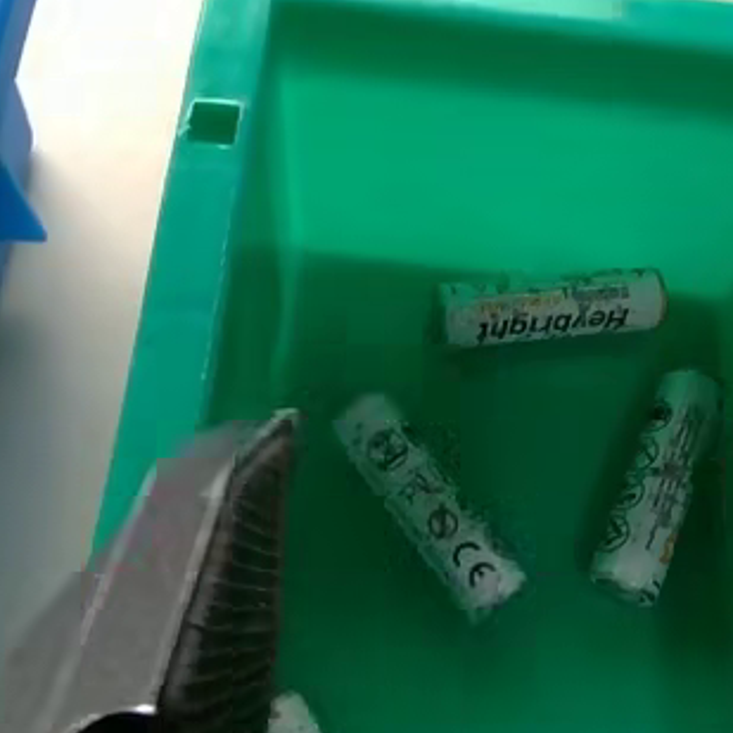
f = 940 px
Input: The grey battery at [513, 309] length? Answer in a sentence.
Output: The longest visible dimension of the grey battery at [513, 309] is 5.3 cm.
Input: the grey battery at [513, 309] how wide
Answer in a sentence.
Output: From the image, the width of the grey battery at [513, 309] is estimated at 1.4 cm.
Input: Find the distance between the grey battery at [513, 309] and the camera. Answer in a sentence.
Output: The distance between the lens and the grey battery at [513, 309] is 21.2 cm.
